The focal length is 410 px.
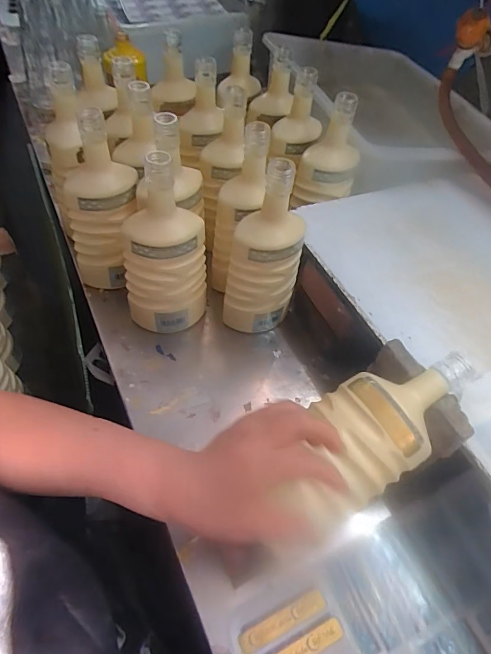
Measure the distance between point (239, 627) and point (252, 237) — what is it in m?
0.408

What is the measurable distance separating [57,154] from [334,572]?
60.4 centimetres

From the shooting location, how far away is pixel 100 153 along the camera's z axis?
47.2 cm

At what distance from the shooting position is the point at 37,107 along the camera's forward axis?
2.789ft

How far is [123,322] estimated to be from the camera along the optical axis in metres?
0.599

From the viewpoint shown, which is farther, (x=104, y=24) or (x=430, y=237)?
(x=104, y=24)

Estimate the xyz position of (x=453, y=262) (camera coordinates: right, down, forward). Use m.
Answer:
(0.287, -0.088, 0.563)

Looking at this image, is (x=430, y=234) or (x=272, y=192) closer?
(x=272, y=192)

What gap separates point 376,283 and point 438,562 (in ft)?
1.068

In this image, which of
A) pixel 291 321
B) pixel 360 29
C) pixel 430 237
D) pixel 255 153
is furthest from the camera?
pixel 360 29

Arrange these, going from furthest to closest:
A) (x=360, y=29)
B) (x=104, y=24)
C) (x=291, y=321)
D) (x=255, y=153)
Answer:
1. (x=360, y=29)
2. (x=104, y=24)
3. (x=291, y=321)
4. (x=255, y=153)

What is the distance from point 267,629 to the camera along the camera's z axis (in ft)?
1.309

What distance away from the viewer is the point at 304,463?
30.5 cm

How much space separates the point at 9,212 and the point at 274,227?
1018 millimetres

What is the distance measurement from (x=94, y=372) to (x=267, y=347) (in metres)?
0.269

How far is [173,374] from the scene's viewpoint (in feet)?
1.823

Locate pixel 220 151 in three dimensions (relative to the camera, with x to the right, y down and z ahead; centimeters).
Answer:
(-3.4, -24.3, 56.5)

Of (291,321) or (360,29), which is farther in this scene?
(360,29)

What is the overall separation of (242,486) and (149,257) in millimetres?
289

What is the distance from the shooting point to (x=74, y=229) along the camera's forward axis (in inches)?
21.03

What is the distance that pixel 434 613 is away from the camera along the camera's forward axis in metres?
0.419

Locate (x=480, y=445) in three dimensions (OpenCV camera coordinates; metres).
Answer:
(0.231, 0.116, 0.402)

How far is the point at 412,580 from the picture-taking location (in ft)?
1.413
